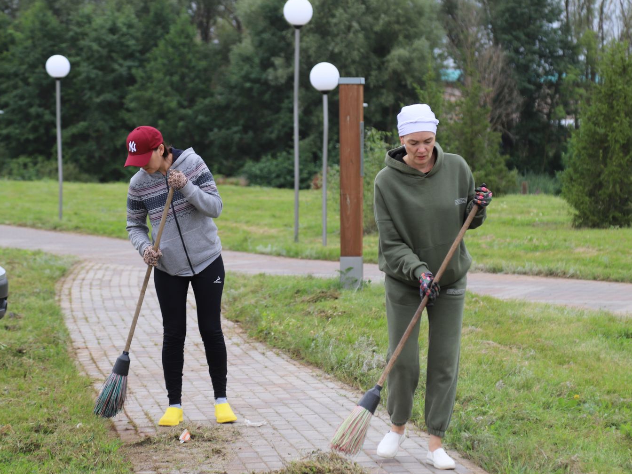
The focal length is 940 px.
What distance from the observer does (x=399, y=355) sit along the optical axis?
181 inches

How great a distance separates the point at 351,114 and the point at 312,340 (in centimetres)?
293

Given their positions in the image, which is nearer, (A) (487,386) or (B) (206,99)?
(A) (487,386)

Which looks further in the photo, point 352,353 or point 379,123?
point 379,123

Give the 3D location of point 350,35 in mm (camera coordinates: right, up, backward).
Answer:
(1600, 9486, -43862)

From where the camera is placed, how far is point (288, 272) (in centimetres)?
1261

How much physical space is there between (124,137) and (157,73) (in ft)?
13.0

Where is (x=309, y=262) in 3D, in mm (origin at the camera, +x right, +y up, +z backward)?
(-100, -372, -13939)

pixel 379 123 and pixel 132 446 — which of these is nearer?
pixel 132 446

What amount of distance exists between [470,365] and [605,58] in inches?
491

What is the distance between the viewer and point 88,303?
33.5 feet

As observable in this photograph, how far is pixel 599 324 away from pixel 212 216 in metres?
4.20

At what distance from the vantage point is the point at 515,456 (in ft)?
14.9

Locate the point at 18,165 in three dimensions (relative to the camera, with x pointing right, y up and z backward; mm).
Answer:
(-15538, 3726, -49522)

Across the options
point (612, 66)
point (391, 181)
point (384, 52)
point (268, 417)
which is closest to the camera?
point (391, 181)

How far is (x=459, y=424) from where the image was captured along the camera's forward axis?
5113 millimetres

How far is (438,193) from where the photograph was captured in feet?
14.5

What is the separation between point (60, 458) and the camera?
4616mm

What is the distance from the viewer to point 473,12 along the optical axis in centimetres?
4935

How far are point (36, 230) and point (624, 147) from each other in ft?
38.8

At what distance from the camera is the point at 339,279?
10143 millimetres

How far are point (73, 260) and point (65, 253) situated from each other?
1282mm

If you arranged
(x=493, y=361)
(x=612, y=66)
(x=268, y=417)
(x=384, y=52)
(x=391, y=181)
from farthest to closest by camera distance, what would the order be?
(x=384, y=52), (x=612, y=66), (x=493, y=361), (x=268, y=417), (x=391, y=181)
